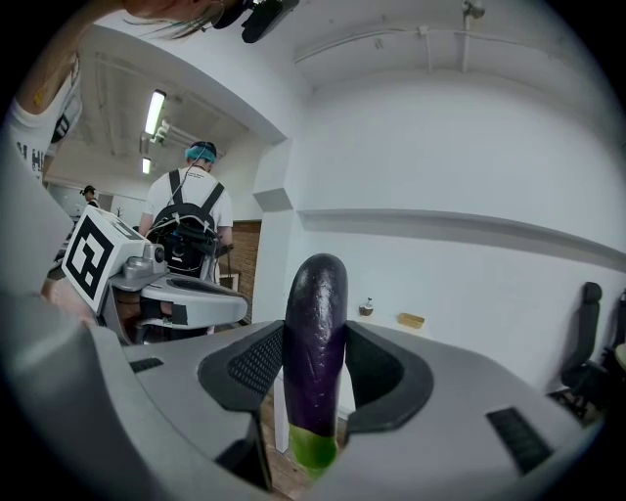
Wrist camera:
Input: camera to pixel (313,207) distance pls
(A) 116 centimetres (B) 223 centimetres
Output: (A)
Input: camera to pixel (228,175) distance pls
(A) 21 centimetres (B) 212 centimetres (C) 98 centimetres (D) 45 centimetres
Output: (B)
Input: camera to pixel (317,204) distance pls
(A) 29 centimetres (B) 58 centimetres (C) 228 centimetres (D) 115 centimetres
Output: (D)
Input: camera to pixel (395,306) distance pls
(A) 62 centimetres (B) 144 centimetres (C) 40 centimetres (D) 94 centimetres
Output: (D)
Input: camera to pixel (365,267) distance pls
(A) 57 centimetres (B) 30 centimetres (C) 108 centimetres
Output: (C)
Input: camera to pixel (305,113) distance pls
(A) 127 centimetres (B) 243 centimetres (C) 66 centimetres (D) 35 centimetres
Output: (A)
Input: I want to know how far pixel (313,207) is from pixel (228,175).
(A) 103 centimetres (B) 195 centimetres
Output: (B)
